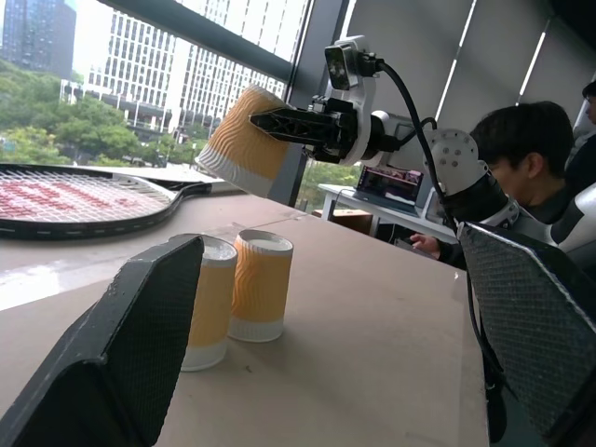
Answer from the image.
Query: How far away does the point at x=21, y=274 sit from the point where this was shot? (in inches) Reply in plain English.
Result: The camera sees the point at x=21, y=274 at a depth of 12.7 inches.
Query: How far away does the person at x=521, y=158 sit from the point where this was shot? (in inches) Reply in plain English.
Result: The camera sees the person at x=521, y=158 at a depth of 35.7 inches.
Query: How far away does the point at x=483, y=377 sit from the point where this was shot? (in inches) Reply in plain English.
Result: The camera sees the point at x=483, y=377 at a depth of 14.2 inches.
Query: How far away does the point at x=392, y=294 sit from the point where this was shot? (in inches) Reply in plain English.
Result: The camera sees the point at x=392, y=294 at a depth of 20.2 inches.
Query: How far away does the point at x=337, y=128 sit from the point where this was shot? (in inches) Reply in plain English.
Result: The camera sees the point at x=337, y=128 at a depth of 14.9 inches.
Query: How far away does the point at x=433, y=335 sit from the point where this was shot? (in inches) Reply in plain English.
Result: The camera sees the point at x=433, y=335 at a depth of 16.7 inches.
